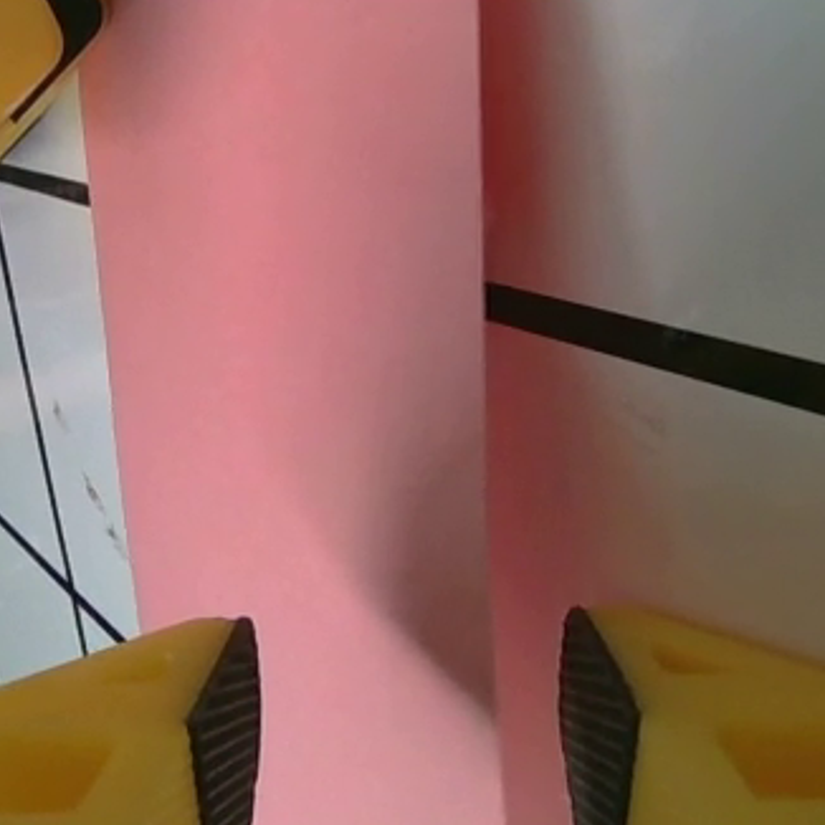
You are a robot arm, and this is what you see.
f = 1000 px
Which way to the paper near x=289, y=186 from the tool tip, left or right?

Should be left.

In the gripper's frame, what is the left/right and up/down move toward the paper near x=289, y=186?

Move the gripper 1.4 centimetres to the left and 3.2 centimetres up.

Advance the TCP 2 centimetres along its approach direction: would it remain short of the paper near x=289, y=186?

Yes

